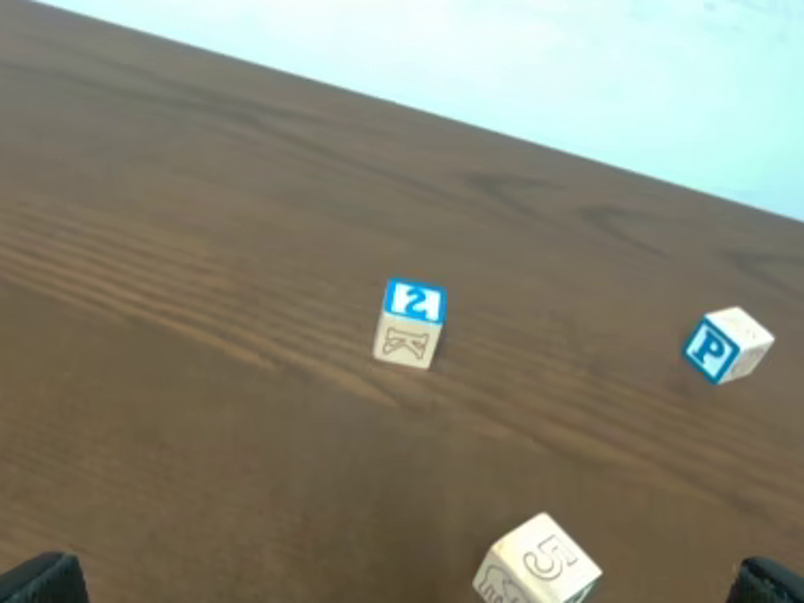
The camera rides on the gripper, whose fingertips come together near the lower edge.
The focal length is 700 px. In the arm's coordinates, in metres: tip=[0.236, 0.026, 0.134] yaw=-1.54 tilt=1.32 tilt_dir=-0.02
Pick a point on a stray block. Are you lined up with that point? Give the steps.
Stray block: pixel (418, 302)
Spot straight below the gripper: below the picture
Error right in the picture ≈ 0.032 m
Error up in the picture ≈ 0.218 m
Picture right, in the arm's axes = (cos(yaw), sin(yaw)) = (cos(-1.54), sin(-1.54)) = (0.031, -1.000)
Picture up, in the arm's axes = (-sin(yaw), cos(yaw)) = (1.000, 0.031)
Move = error right · picture right + error up · picture up = 0.032 · (0.031, -1.000) + 0.218 · (1.000, 0.031) = (0.219, -0.025) m
Goal = tip + move = (0.236, 0.026) + (0.219, -0.025) = (0.455, 0.001) m
Length of the move = √(0.219² + (-0.025)²) = 0.220 m
Lined up (within 0.02 m)? 0.220 ≥ 0.02, so no
